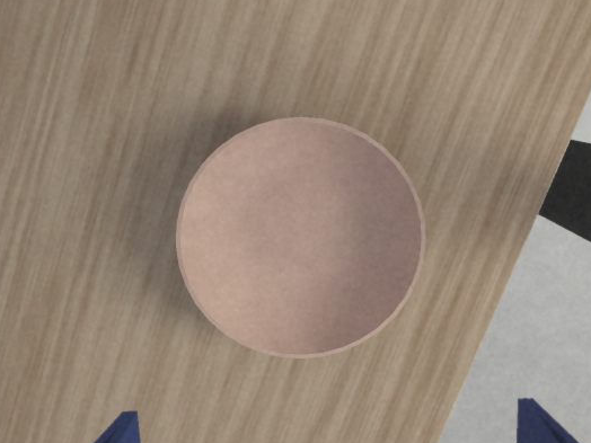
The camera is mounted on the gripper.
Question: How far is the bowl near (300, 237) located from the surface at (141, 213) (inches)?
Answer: About 4.6 in.

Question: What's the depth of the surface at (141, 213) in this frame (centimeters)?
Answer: Around 42.3 cm.

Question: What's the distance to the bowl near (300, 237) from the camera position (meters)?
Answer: That's 0.423 m.

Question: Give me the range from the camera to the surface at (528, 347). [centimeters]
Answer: 139.8 cm or so.

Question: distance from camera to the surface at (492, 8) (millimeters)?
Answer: It's 389 mm away.

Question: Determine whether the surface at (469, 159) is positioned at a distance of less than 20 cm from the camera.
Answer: no

